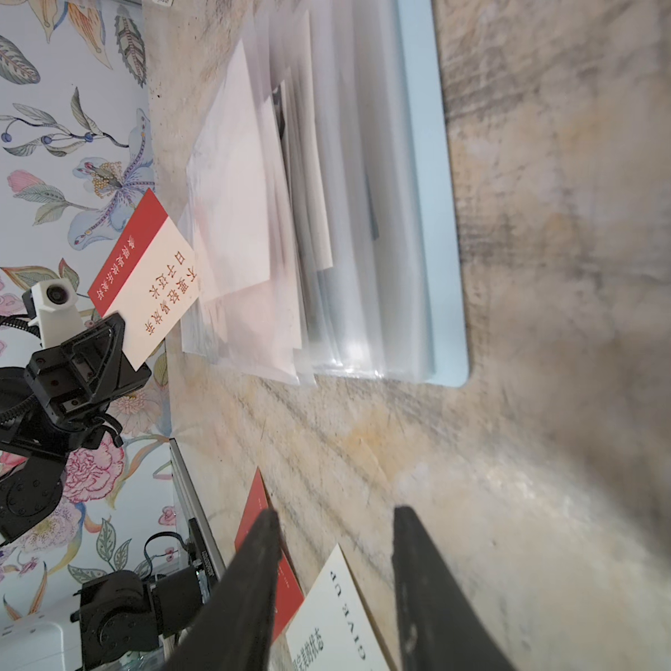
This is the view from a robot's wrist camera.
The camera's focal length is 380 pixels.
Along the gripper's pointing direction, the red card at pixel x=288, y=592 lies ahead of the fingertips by 9.5 centimeters.
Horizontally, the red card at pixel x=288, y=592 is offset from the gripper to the left.
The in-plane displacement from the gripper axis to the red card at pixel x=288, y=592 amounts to 3.3 centimeters left and 19.1 centimeters down.
